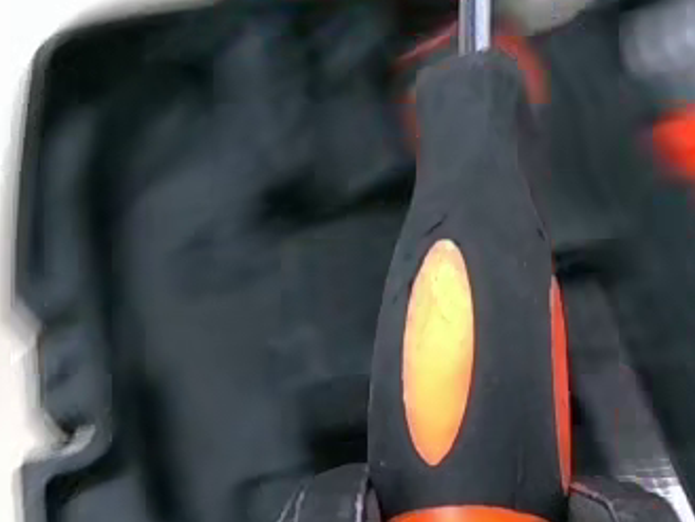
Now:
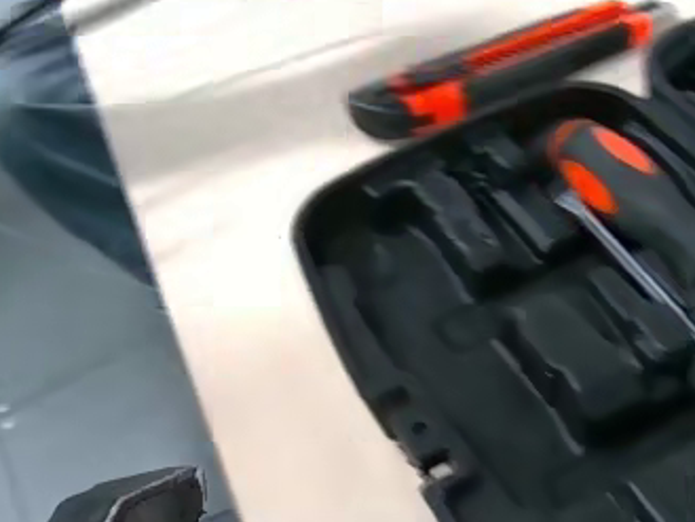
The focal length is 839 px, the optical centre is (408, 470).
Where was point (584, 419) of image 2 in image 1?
[313, 419]
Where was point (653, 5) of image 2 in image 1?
out of view
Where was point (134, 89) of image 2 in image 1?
out of view
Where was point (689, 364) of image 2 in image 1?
hidden
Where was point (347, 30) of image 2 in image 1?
out of view
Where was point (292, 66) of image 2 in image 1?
out of view
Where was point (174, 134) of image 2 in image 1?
out of view
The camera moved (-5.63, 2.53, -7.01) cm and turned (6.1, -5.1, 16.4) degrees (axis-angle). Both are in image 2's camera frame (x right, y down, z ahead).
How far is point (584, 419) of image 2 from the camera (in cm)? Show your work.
Same point in image 1: (313, 419)
Lens distortion: small
With the camera's turn undone = (313, 419) rotated by (-6.1, 5.1, -16.4) degrees = (389, 525)
Shift in x = 389 - 584 = -195 px
Pixels from centre = 389 - 408 = -19 px
Depth = (focal length * move right - pixels from centre * move ahead) / shift = (839 * (-5.63) - (-19) * (-7.01)) / (-195) = (-4723.57 - 133.19) / (-195) = -4856.76 / (-195) = 24.9 cm
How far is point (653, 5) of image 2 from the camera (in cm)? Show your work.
Same point in image 1: out of view, so can't triangulate
Depth by eye ~ 37.1 cm
